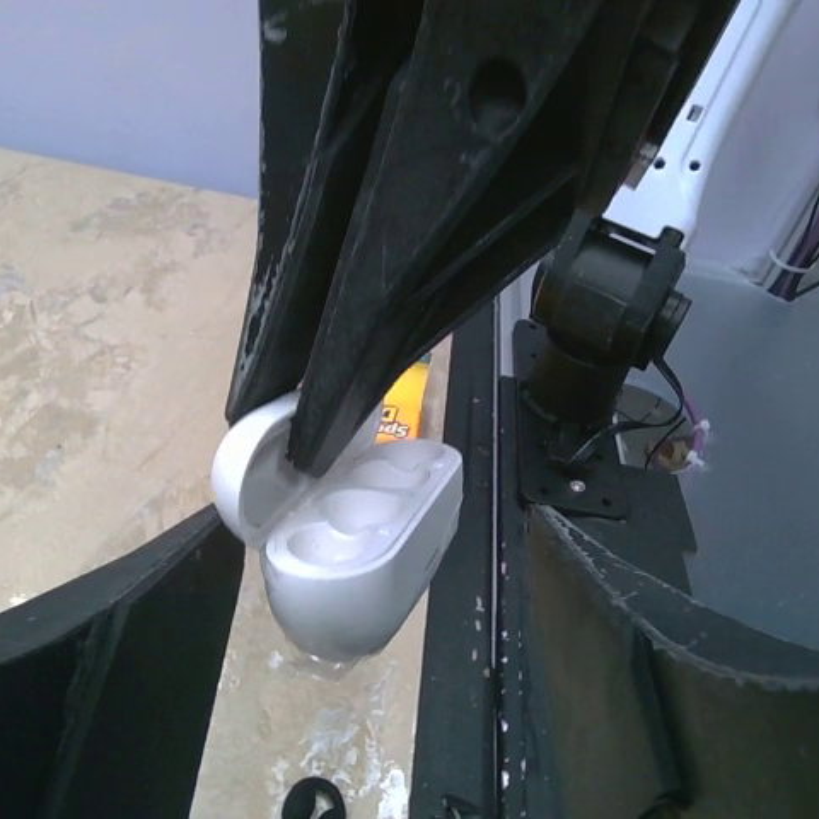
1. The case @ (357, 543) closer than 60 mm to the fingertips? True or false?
True.
